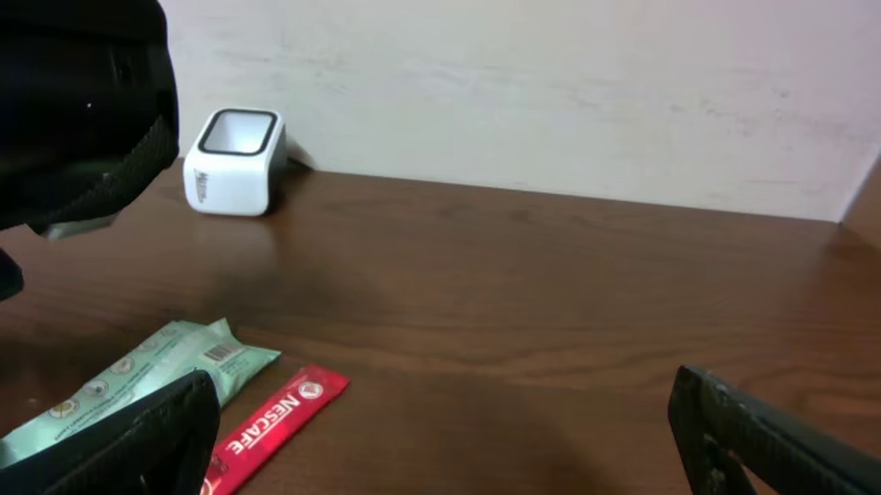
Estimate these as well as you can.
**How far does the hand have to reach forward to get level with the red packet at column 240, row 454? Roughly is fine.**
About 10 centimetres

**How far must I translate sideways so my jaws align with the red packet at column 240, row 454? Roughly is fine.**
11 centimetres to the left

